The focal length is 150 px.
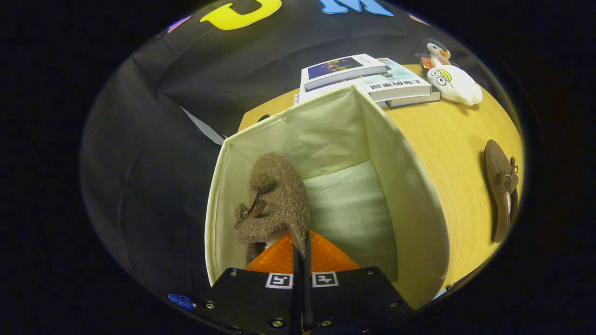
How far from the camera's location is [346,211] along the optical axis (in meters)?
0.23

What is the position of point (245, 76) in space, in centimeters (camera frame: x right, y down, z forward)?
(-25.4, -49.8, 51.3)

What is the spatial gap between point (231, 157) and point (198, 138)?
71.4 cm

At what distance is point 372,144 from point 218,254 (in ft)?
0.77

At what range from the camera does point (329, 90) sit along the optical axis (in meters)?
0.31

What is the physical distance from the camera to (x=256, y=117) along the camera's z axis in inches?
22.34

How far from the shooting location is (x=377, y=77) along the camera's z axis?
0.861 feet

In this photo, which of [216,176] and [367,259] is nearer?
[216,176]

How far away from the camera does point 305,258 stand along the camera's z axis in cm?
8.9

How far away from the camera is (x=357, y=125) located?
0.591 ft

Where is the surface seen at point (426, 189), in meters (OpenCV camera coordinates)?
(0.073, 0.011, 0.067)

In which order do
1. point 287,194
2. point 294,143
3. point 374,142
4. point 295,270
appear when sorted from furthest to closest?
1. point 294,143
2. point 374,142
3. point 287,194
4. point 295,270

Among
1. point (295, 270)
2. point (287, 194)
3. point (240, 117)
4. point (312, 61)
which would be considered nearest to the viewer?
point (295, 270)

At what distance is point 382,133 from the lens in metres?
0.12

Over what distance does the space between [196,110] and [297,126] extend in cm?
82.3

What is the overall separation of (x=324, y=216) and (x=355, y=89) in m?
0.22

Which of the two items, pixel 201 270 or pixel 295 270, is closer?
pixel 295 270

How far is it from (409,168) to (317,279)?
0.10 meters

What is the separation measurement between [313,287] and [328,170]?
0.23 m

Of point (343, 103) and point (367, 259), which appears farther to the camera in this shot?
point (367, 259)

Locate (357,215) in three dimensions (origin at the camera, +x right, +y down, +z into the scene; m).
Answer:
(0.088, 0.076, 0.224)

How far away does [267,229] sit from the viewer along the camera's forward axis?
122mm

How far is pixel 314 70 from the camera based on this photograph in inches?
14.08
